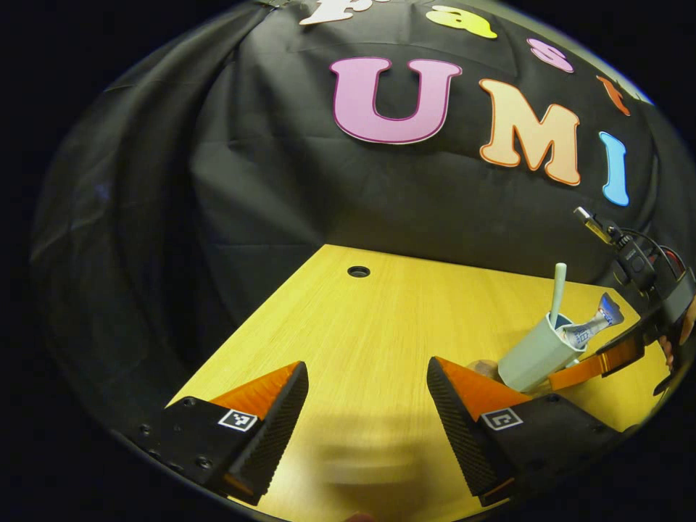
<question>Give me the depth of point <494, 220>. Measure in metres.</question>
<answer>It's roughly 0.534 m from the lens.</answer>
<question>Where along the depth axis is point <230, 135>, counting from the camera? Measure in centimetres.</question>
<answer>Roughly 51.5 cm.</answer>
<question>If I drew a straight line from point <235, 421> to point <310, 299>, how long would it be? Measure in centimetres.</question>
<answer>Roughly 38.1 cm.</answer>
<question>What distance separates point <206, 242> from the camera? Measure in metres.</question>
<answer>0.651 m.</answer>
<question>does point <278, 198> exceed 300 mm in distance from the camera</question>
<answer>Yep</answer>
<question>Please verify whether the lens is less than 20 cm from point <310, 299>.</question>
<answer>Nope</answer>
